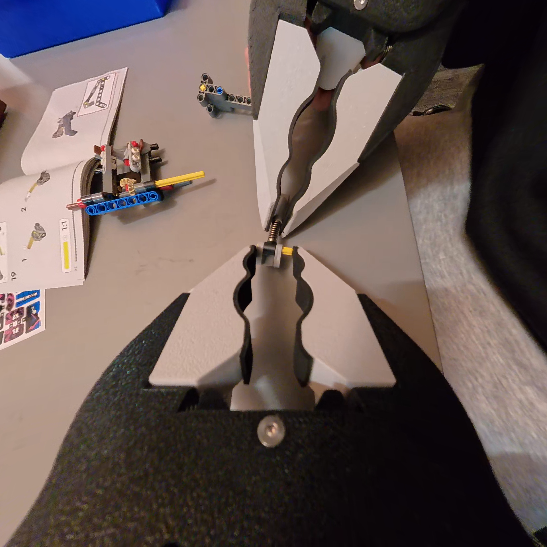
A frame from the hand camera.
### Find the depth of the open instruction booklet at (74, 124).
approximately 10.0 in

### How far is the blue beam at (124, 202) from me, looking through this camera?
approximately 7.3 in

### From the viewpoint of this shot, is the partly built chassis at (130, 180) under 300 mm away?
yes

